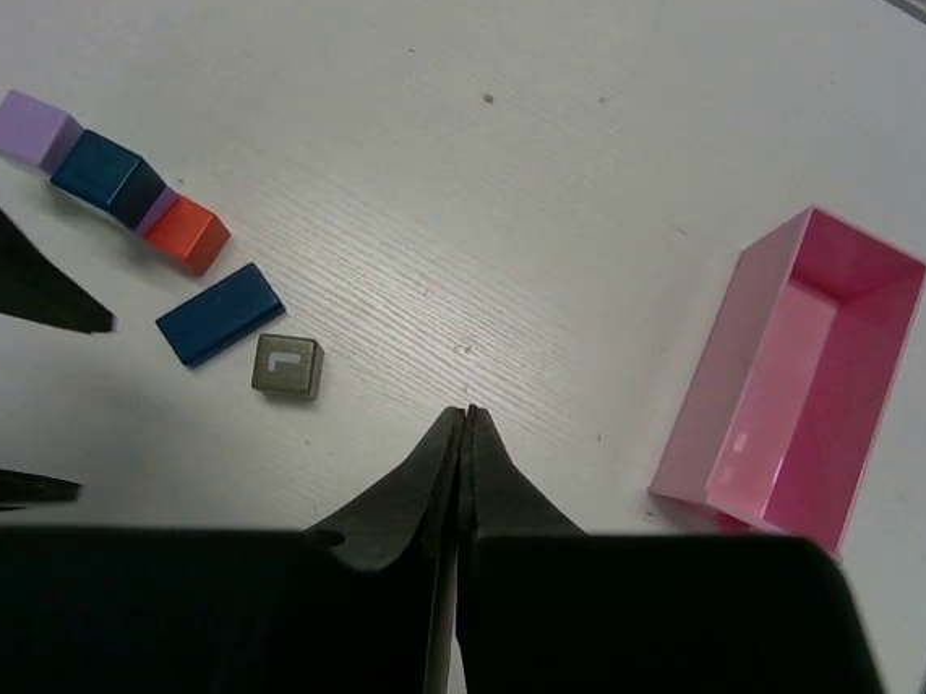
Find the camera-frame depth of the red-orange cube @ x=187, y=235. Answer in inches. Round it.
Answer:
The depth is 13 in.
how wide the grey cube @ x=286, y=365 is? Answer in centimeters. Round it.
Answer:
Maybe 3 cm.
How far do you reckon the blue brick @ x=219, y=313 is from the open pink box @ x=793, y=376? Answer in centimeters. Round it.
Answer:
Roughly 34 cm.
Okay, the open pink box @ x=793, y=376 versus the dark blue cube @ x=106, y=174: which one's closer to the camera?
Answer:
The closer one is the dark blue cube.
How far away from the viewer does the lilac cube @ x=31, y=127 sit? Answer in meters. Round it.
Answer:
Roughly 0.29 m.
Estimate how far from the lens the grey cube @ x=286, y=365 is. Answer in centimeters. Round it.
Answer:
32 cm, roughly.
